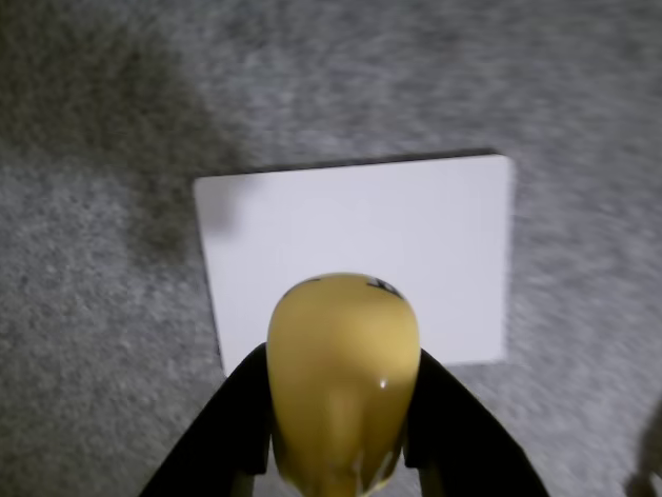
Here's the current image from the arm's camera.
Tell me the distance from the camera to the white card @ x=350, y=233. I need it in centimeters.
About 19.2 cm

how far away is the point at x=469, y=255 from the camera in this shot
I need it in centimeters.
About 20.1 cm

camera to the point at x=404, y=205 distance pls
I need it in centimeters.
About 19.0 cm

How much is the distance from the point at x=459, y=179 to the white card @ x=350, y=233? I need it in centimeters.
About 8.5 cm

